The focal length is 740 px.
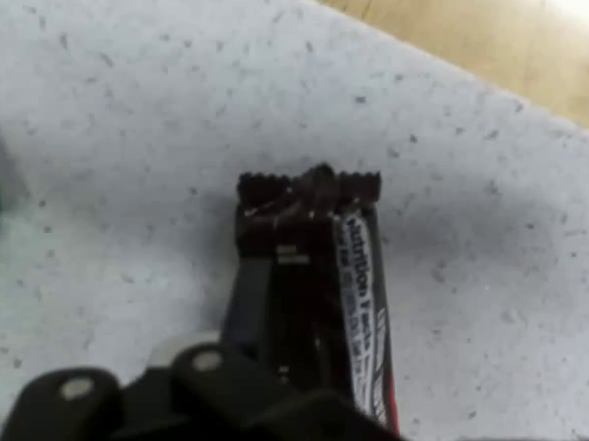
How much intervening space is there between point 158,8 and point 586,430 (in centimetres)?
16.2

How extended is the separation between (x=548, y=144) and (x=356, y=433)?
0.119 meters

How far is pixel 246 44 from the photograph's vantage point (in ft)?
0.585

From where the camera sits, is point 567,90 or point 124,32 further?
point 567,90

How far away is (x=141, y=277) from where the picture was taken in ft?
0.644

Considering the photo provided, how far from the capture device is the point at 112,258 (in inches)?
7.69

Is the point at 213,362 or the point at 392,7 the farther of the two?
the point at 392,7

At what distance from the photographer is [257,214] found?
17.4cm

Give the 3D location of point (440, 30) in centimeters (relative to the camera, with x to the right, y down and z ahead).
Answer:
(6.6, -8.5, 32.4)

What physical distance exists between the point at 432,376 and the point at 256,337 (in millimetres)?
93

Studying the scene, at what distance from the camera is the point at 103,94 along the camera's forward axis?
0.600 feet

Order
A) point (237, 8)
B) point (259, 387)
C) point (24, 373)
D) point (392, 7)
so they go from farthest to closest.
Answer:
point (392, 7) → point (24, 373) → point (237, 8) → point (259, 387)

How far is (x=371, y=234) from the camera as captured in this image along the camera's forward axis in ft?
0.557

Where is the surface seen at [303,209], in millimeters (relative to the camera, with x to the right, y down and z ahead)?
(2, -3, 169)

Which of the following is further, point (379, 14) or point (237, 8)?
point (379, 14)

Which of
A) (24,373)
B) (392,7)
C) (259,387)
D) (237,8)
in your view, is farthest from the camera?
(392,7)

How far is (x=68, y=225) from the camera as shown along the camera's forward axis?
0.633ft

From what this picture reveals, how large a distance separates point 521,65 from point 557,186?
6.23 inches

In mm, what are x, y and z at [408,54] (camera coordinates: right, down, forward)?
(28, -41, 178)

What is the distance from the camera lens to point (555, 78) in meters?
0.328

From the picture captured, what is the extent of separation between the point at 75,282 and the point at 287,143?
0.067 m

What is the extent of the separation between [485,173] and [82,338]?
4.54 inches

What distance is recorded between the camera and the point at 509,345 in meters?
0.199
